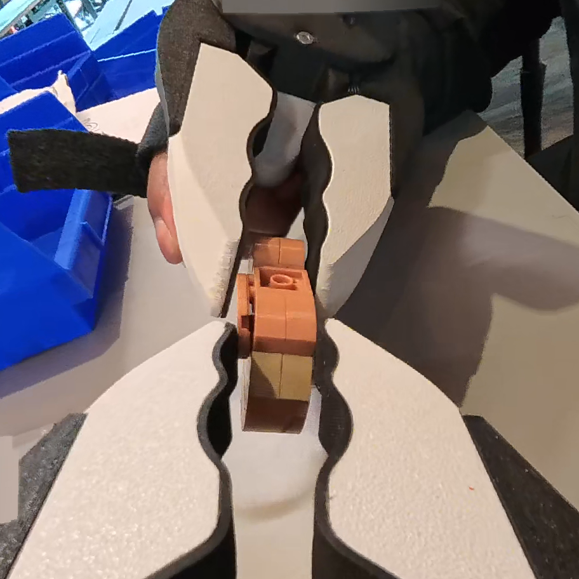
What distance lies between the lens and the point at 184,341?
112 millimetres

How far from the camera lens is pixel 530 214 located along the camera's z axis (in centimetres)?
28.1

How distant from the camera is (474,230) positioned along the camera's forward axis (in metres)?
0.288

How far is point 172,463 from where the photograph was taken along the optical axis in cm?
7.9

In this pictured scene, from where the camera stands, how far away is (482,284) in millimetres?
255
